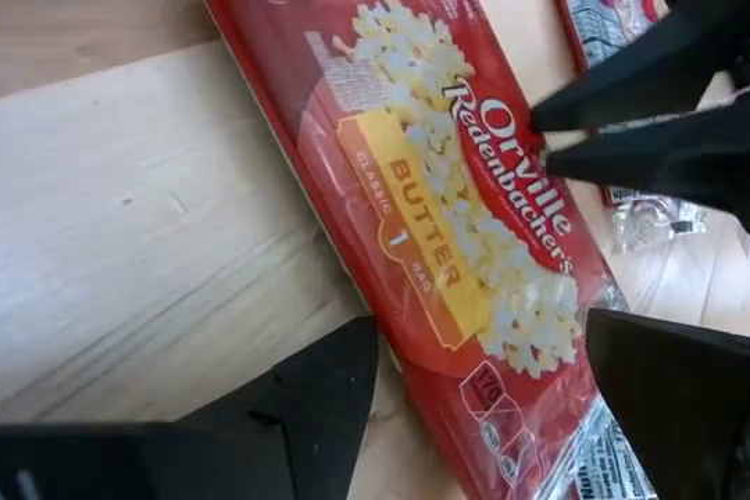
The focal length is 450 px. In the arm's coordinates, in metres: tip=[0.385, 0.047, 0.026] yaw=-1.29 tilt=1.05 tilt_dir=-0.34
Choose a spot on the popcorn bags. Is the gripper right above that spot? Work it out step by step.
Popcorn bags: at (449, 264)
Going straight down, the gripper lands at: (462, 336)
Gap right in the picture ≈ -0.005 m
Gap up in the picture ≈ 0.017 m
Picture right, in the arm's axes = (cos(yaw), sin(yaw)) = (cos(-1.29), sin(-1.29)) = (0.277, -0.961)
Picture up, in the arm's axes = (-sin(yaw), cos(yaw)) = (0.961, 0.277)
Move = gap right * picture right + gap up * picture up = -0.005 * (0.277, -0.961) + 0.017 * (0.961, 0.277) = (0.015, 0.010) m
New position = tip + move = (0.385, 0.047) + (0.015, 0.010) = (0.400, 0.057) m
Distance to move = sqrt(0.015^2 + 0.010^2) = 0.018 m
Lined up (within 0.02 m)? 0.018 < 0.02, so yes
